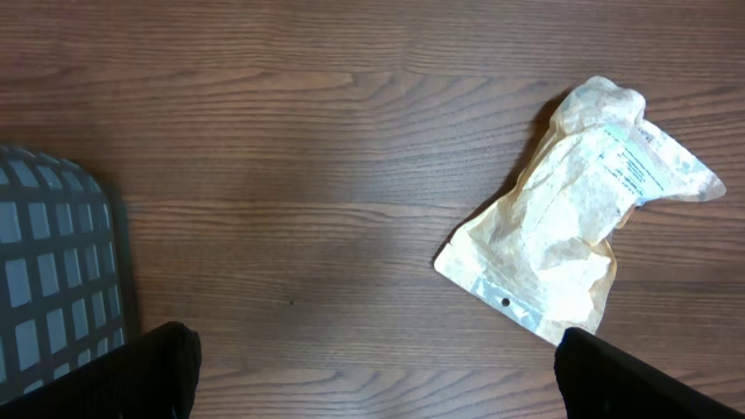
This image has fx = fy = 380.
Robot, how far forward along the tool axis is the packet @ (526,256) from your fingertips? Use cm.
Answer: 20.8cm.
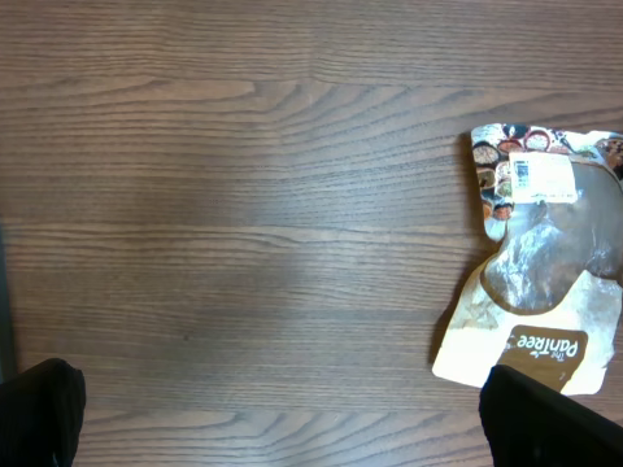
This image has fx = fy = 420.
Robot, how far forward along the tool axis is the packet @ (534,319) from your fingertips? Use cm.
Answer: 20.0cm.
